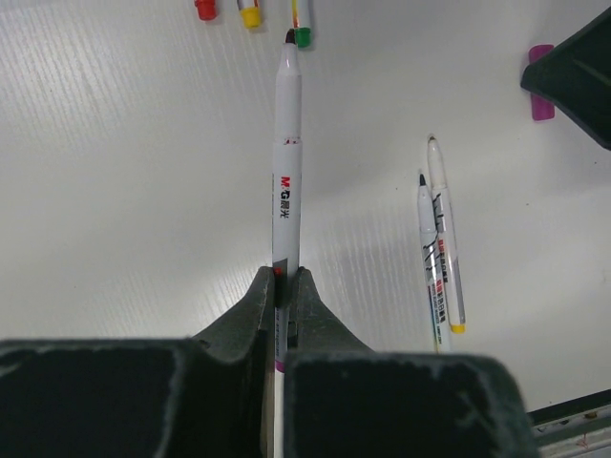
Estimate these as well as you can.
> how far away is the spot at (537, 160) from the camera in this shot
23.4 centimeters.
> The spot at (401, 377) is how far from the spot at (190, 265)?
20.6 centimeters.
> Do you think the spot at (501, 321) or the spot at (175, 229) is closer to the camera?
The spot at (175, 229).
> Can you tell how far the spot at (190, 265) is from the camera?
22.3 centimeters.
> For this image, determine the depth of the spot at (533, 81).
20.7 centimeters.
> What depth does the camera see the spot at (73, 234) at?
21.1 centimeters.
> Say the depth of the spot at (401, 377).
3.2 centimeters.
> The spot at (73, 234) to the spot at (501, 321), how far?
28.0 centimeters.
